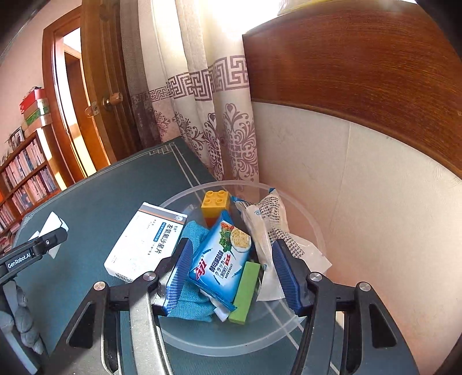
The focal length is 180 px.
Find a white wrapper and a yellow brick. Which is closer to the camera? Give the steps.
White wrapper: at (271, 219), depth ≈ 18.7 cm
Yellow brick: at (215, 202), depth ≈ 22.6 cm
Comparison: 18.7 < 22.6
Closer to the camera: white wrapper
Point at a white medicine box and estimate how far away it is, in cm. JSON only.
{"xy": [144, 239], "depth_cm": 17.1}
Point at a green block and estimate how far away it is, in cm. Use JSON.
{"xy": [245, 291], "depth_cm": 14.1}
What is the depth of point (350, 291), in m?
0.06
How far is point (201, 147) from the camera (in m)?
0.37
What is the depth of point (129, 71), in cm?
64.3
